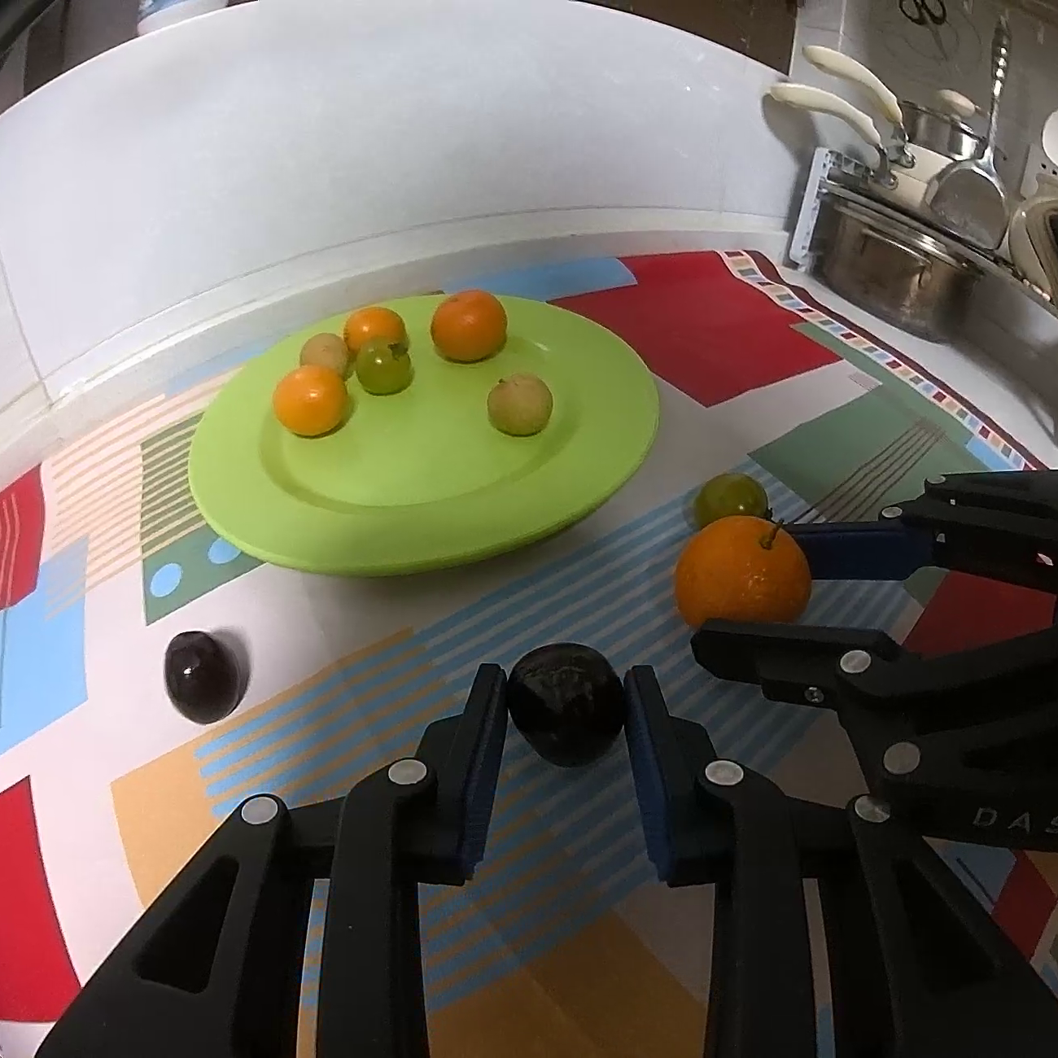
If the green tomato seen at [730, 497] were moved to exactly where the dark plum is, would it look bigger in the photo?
Yes.
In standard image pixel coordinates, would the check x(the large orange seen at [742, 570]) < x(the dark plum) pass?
No.
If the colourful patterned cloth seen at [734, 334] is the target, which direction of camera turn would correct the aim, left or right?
Right.
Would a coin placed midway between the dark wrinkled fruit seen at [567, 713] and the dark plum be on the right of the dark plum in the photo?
Yes.
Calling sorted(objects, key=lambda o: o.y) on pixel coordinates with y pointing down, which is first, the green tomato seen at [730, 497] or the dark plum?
The green tomato.
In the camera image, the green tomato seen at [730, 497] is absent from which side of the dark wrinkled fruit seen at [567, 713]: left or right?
Left.
